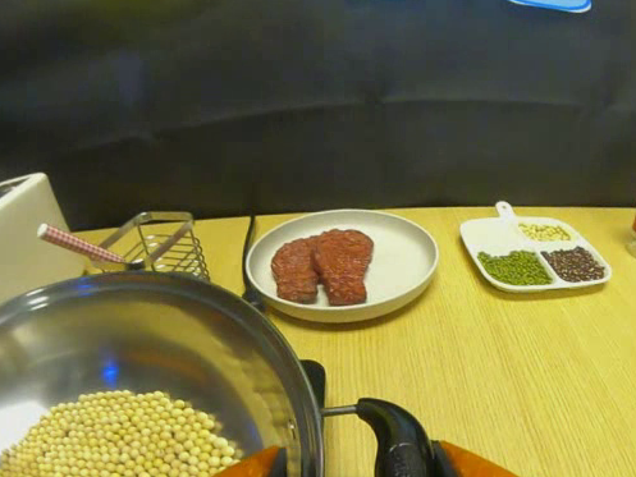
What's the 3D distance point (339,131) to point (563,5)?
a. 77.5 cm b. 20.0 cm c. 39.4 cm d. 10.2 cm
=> c.
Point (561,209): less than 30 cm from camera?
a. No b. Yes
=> a.
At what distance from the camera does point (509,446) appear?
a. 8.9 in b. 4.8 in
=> a.
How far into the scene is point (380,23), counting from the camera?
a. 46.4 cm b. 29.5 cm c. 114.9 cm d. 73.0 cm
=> a.
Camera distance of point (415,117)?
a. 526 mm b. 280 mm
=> a.
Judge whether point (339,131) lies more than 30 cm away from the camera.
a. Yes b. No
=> a.
